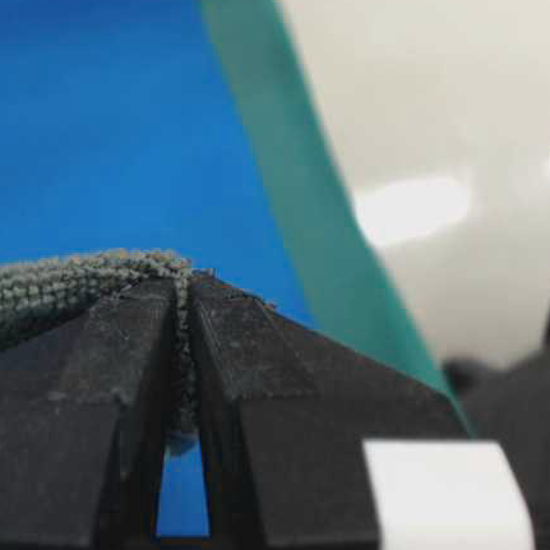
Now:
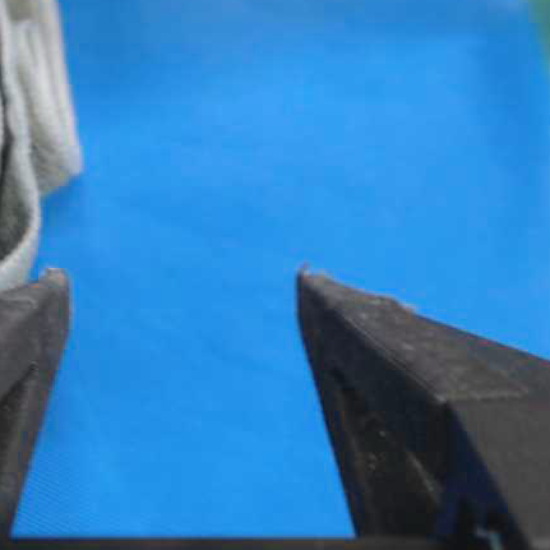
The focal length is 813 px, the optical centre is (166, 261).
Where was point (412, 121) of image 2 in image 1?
out of view
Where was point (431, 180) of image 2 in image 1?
out of view
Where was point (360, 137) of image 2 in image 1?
out of view
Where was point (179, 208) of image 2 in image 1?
out of view
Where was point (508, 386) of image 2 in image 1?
on the gripper
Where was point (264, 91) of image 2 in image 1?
out of view
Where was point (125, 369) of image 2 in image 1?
out of view
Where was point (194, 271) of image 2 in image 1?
out of view
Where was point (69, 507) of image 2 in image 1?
out of view
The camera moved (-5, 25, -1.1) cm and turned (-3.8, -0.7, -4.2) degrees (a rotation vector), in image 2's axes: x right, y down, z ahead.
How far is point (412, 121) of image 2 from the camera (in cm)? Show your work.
In image 1: out of view, so can't triangulate
Depth ≈ 28.8 cm
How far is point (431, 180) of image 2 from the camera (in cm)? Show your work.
In image 1: out of view, so can't triangulate
Depth ≈ 28.3 cm
